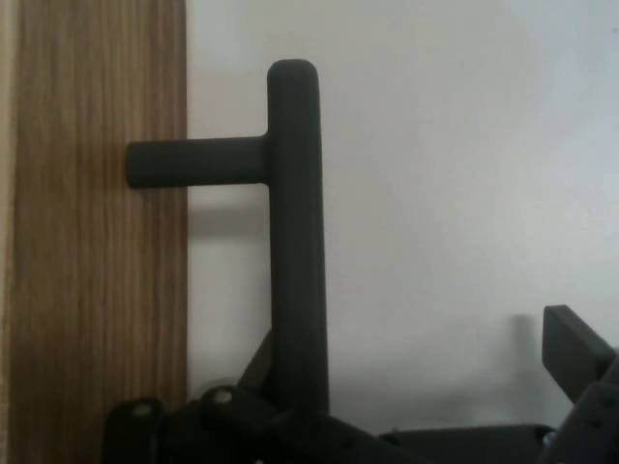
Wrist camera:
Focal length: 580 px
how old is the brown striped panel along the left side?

can't tell its age from a photo.

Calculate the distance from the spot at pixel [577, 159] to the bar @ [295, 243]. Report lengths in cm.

13.3 centimeters.

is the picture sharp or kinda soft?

it's a bit soft and grainy, without much fine detail.

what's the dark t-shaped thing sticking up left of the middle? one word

handle

